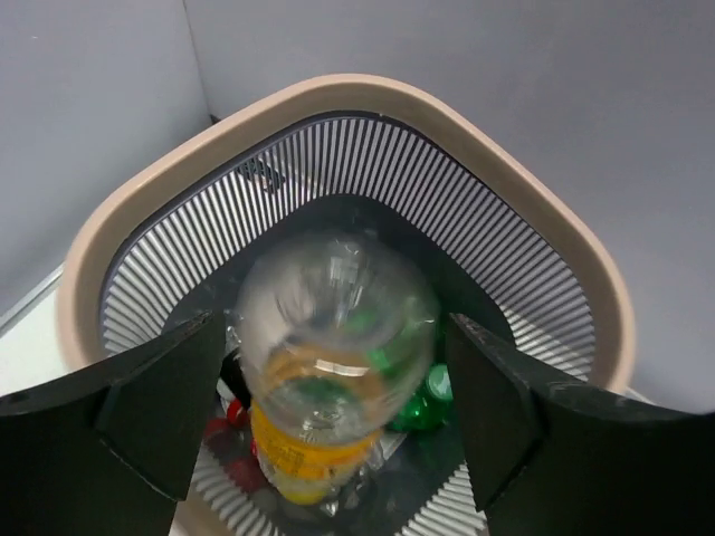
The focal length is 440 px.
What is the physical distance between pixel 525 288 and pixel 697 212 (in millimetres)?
164

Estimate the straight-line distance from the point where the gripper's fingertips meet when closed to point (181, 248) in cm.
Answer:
16.0

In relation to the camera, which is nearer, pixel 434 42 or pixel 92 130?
pixel 434 42

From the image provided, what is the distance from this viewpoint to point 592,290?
250 mm

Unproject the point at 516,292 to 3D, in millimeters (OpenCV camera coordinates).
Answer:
(120, 14, 313)

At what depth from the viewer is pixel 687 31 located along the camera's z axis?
0.26 metres

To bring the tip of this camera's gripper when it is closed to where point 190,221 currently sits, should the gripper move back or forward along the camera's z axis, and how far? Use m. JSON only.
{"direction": "forward", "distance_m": 0.116}

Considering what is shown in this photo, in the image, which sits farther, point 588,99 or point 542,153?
point 542,153

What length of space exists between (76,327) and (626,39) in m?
0.36

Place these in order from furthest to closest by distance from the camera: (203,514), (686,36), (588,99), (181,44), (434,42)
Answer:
(181,44) → (434,42) → (588,99) → (686,36) → (203,514)

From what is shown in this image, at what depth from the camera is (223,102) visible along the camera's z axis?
24.28 inches

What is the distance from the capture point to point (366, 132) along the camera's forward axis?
30.0cm

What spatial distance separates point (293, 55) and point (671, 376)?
1.830 ft

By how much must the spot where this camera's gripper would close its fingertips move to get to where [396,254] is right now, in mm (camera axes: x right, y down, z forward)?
(46, -32, 229)

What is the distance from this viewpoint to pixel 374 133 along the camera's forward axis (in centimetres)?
30.0

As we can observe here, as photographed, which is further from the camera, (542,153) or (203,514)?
(542,153)

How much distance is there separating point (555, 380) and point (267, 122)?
0.724 feet

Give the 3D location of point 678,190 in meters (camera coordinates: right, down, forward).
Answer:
(0.254, -0.063, 0.334)

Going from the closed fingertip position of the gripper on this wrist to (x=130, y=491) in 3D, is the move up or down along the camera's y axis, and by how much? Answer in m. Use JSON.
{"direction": "down", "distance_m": 0.029}

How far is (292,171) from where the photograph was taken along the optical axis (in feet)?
1.02

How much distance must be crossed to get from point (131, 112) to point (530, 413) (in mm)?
579

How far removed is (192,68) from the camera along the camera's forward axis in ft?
1.89

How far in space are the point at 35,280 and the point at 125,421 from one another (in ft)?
1.80

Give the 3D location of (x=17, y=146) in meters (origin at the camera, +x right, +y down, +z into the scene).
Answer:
(-0.326, -0.124, 0.427)

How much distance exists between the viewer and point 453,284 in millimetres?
369

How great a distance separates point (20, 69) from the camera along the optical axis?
0.39 metres

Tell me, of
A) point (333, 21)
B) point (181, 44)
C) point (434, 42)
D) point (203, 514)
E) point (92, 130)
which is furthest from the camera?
point (181, 44)
